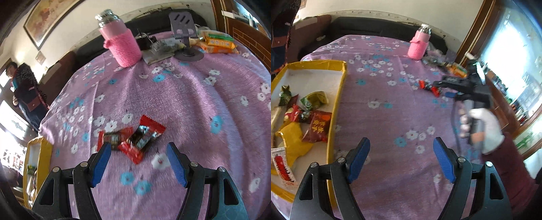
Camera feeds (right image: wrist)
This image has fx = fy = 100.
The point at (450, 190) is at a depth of 5.7 inches.
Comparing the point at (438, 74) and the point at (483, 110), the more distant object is the point at (438, 74).
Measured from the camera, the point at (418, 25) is 47.1 inches away.
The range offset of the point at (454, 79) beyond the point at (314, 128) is 3.7 inches.
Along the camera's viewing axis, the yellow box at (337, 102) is 5.9 inches out.
